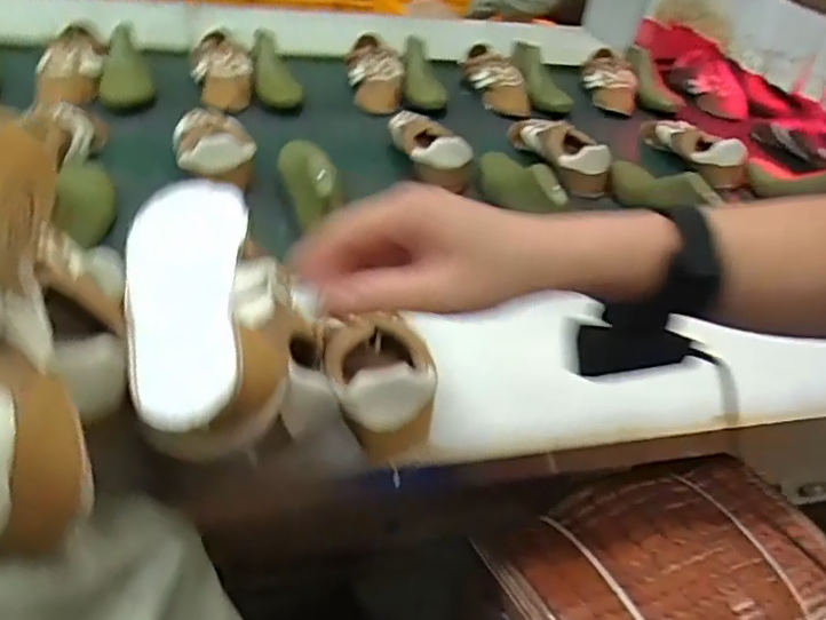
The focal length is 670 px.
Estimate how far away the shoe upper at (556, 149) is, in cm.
112.6
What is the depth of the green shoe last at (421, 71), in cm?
132.9
